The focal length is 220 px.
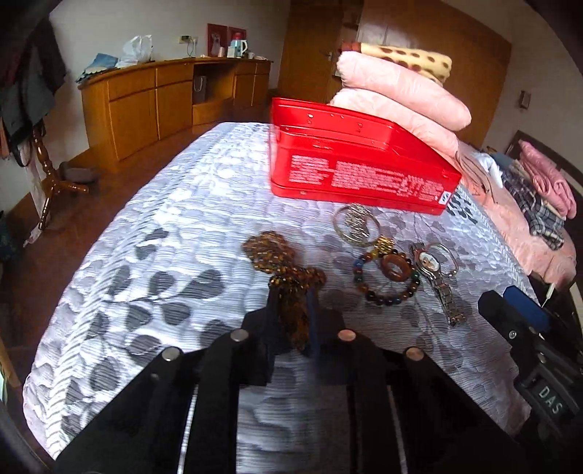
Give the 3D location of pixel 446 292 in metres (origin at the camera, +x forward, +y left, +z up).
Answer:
(0.166, -0.140, -0.048)

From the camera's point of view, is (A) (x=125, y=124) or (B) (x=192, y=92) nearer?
(A) (x=125, y=124)

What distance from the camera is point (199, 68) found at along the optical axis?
1404 mm

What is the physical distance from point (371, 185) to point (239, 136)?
24.0cm

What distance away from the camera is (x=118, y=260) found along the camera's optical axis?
13.9 cm

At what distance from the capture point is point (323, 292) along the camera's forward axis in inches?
6.13

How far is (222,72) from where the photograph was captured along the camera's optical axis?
171.1 cm

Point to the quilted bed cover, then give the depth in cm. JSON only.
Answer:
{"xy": [182, 204], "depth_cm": 20.0}

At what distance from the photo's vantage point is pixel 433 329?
0.469 ft

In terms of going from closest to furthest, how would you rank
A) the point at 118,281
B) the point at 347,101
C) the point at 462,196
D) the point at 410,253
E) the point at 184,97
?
the point at 118,281, the point at 410,253, the point at 462,196, the point at 347,101, the point at 184,97

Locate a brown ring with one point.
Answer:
[395, 268]

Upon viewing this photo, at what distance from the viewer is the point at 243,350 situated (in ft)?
0.24

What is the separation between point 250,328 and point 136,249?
0.432ft

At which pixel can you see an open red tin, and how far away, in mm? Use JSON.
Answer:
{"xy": [357, 160], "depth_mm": 206}

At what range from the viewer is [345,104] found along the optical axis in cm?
85.9

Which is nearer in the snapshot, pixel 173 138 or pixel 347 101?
pixel 347 101

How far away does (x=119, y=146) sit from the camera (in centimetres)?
101.6

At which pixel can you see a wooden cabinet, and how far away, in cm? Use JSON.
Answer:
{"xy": [153, 98], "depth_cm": 107.5}

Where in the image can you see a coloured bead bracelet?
[386,292]

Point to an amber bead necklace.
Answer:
(270, 252)

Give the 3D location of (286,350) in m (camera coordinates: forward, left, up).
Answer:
(0.120, 0.004, -0.065)

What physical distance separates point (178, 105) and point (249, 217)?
1.71 meters

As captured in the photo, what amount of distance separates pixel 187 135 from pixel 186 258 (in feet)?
5.88
